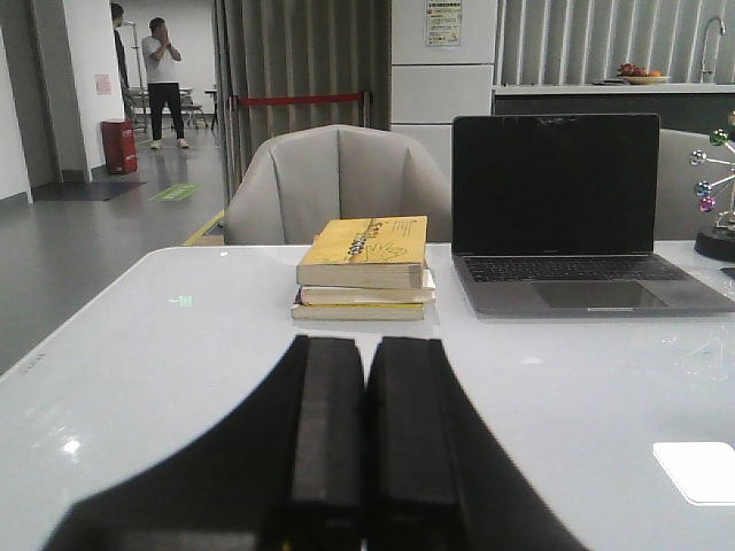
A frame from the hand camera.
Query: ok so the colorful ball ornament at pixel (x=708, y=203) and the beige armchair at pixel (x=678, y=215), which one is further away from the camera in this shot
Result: the beige armchair
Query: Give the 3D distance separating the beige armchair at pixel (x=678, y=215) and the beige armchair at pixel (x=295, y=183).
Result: 751 millimeters
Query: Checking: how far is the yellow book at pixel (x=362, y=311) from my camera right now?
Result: 647 millimeters
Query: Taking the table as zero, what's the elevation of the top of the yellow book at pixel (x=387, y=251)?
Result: 70 millimeters
